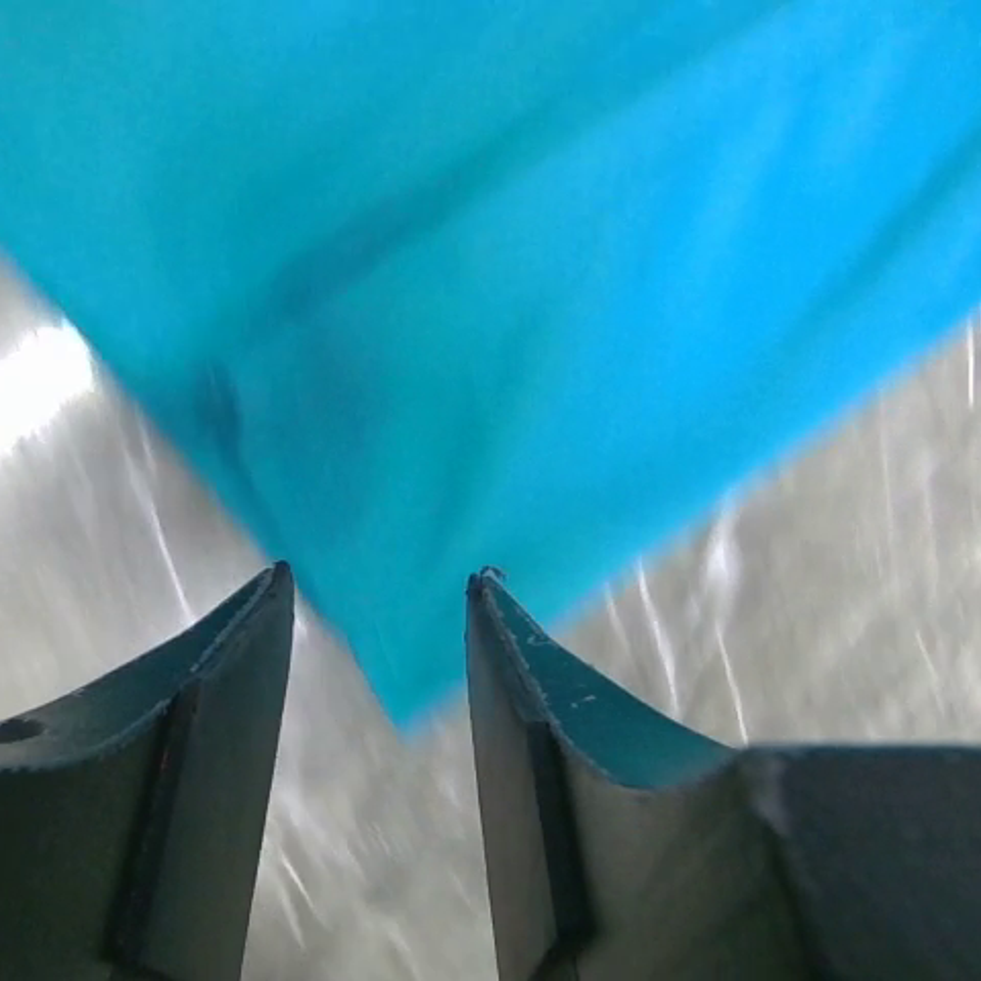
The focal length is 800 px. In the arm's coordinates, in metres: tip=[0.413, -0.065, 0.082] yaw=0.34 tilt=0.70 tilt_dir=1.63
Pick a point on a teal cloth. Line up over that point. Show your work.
Teal cloth: at (475, 285)
Where the gripper would land: (330, 505)
Error right in the image: about 0.039 m
Error up in the image: about 0.058 m
Image right, in the arm's axes = (cos(yaw), sin(yaw)) = (cos(0.34), sin(0.34)) = (0.943, 0.333)
Image up, in the arm's axes = (-sin(yaw), cos(yaw)) = (-0.333, 0.943)
Move = error right * image right + error up * image up = 0.039 * (0.943, 0.333) + 0.058 * (-0.333, 0.943) = (0.017, 0.068) m
New position = tip + move = (0.413, -0.065) + (0.017, 0.068) = (0.430, 0.003) m
Length of the move = sqrt(0.017^2 + 0.068^2) = 0.070 m
Lined up before moving (within 0.02 m)? 0.070 >= 0.02, so no
